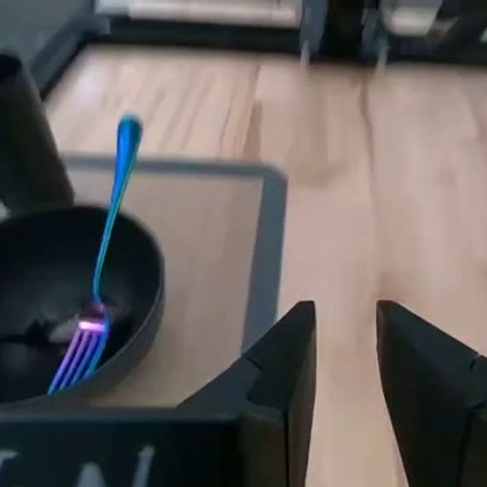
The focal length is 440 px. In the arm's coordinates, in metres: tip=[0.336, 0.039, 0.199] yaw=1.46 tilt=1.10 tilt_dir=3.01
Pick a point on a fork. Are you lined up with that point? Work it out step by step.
Fork: at (92, 326)
Going straight down, the gripper lands: below the image
Gap right in the image ≈ -0.159 m
Gap up in the image ≈ 0.110 m
Image right, in the arm's axes = (cos(yaw), sin(yaw)) = (cos(1.46), sin(1.46)) = (0.111, 0.994)
Image up, in the arm's axes = (-sin(yaw), cos(yaw)) = (-0.994, 0.111)
Move = gap right × image right + gap up × image up = -0.159 × (0.111, 0.994) + 0.110 × (-0.994, 0.111) = (-0.127, -0.146) m
New position = tip + move = (0.336, 0.039) + (-0.127, -0.146) = (0.209, -0.107) m
Length of the move = √((-0.127)² + (-0.146)²) = 0.194 m
Lined up (within 0.02 m)? 0.194 ≥ 0.02, so no
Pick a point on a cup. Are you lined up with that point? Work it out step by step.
Cup: at (2, 135)
Going straight down, the gripper lands: below the image
Gap right in the image ≈ -0.240 m
Gap up in the image ≈ 0.226 m
Image right, in the arm's axes = (cos(yaw), sin(yaw)) = (cos(1.46), sin(1.46)) = (0.111, 0.994)
Image up, in the arm's axes = (-sin(yaw), cos(yaw)) = (-0.994, 0.111)
Move = gap right × image right + gap up × image up = -0.240 × (0.111, 0.994) + 0.226 × (-0.994, 0.111) = (-0.251, -0.213) m
New position = tip + move = (0.336, 0.039) + (-0.251, -0.213) = (0.085, -0.174) m
Length of the move = √((-0.251)² + (-0.213)²) = 0.329 m
Lined up (within 0.02 m)? 0.329 ≥ 0.02, so no
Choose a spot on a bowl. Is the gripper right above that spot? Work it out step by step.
Bowl: at (8, 276)
Going straight down, the gripper lands: below the image
Gap right in the image ≈ -0.219 m
Gap up in the image ≈ 0.136 m
Image right, in the arm's axes = (cos(yaw), sin(yaw)) = (cos(1.46), sin(1.46)) = (0.111, 0.994)
Image up, in the arm's axes = (-sin(yaw), cos(yaw)) = (-0.994, 0.111)
Move = gap right × image right + gap up × image up = -0.219 × (0.111, 0.994) + 0.136 × (-0.994, 0.111) = (-0.159, -0.203) m
New position = tip + move = (0.336, 0.039) + (-0.159, -0.203) = (0.177, -0.164) m
Length of the move = √((-0.159)² + (-0.203)²) = 0.258 m
Lined up (within 0.02 m)? 0.258 ≥ 0.02, so no
